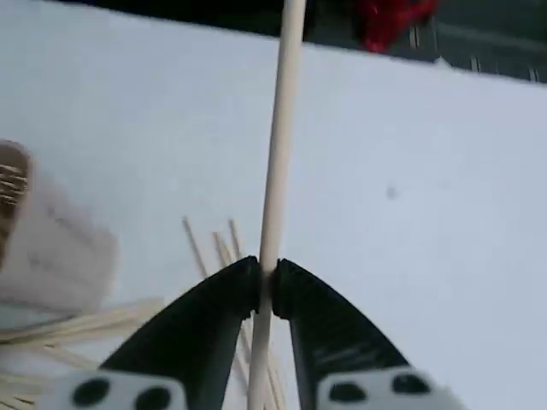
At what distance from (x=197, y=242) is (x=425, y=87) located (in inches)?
12.07

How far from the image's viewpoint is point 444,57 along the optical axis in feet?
4.375

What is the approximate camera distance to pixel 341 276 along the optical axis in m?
0.358

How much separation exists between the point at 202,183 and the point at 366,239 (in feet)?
0.544

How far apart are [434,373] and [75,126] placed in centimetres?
39.7

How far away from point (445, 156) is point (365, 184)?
0.101m

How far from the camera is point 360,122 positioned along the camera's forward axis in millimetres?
412

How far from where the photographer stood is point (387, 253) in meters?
0.373

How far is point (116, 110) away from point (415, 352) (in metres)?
0.359

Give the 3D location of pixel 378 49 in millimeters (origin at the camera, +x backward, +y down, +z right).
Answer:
(-1294, -520, 320)

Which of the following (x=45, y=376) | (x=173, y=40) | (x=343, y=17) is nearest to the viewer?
(x=45, y=376)

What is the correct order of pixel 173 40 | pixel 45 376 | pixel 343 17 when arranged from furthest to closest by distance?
1. pixel 343 17
2. pixel 173 40
3. pixel 45 376

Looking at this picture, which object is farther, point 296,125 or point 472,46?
point 472,46

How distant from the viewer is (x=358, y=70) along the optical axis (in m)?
0.430

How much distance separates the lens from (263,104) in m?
0.401

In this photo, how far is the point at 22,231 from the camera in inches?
7.88

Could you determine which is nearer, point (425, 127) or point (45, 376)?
point (45, 376)

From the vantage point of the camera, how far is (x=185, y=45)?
407 mm

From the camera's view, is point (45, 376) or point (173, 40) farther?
point (173, 40)

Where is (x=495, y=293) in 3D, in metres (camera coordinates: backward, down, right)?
(-0.379, 0.086, 0.209)

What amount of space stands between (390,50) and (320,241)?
113.3 cm

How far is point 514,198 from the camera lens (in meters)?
0.417

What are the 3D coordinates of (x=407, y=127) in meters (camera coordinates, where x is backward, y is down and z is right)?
(-0.420, -0.084, 0.136)
